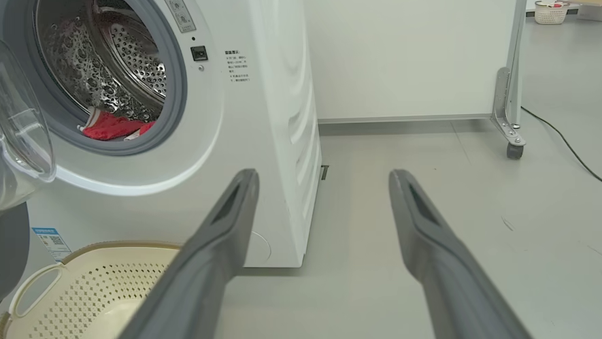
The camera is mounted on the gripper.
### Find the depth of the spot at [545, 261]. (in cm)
about 64.4 cm

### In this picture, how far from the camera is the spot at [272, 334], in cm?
about 58.7 cm

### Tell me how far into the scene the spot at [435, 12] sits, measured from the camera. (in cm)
about 92.3 cm

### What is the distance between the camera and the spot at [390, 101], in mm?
about 1076 mm

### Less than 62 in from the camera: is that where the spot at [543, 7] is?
no

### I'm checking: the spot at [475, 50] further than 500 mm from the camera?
yes

